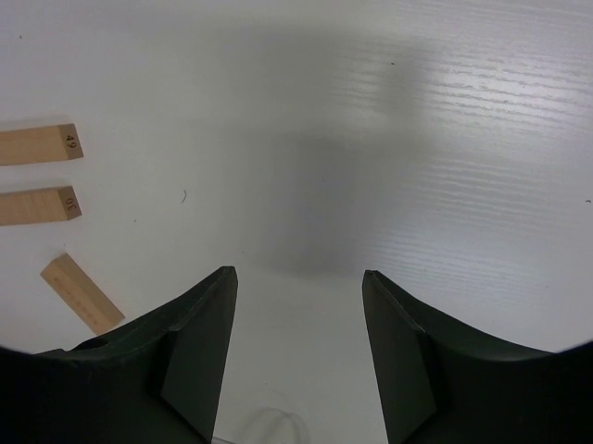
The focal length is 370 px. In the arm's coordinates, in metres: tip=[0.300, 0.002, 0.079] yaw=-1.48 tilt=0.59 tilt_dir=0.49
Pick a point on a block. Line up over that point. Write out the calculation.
Block: at (65, 277)
Going straight down, the gripper lands at: (334, 214)
Gap right in the picture ≈ -0.223 m
Gap up in the picture ≈ -0.065 m
Picture right, in the arm's axes = (cos(yaw), sin(yaw)) = (cos(-1.48), sin(-1.48)) = (0.091, -0.996)
Picture up, in the arm's axes = (-sin(yaw), cos(yaw)) = (0.996, 0.091)
Move = gap right × picture right + gap up × picture up = -0.223 × (0.091, -0.996) + (-0.065) × (0.996, 0.091) = (-0.085, 0.216) m
Target = tip + move = (0.300, 0.002) + (-0.085, 0.216) = (0.215, 0.218) m
Distance to move = √((-0.085)² + 0.216²) = 0.232 m
Lined up before moving (within 0.02 m)? 0.232 ≥ 0.02, so no
